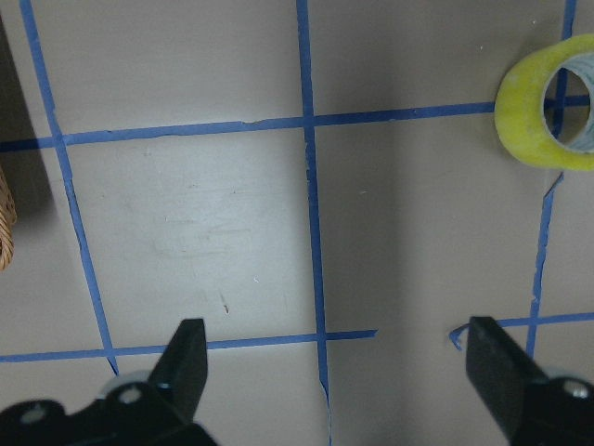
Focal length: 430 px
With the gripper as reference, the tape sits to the right.
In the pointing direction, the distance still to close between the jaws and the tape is nine inches.
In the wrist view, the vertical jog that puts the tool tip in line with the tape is three inches up.
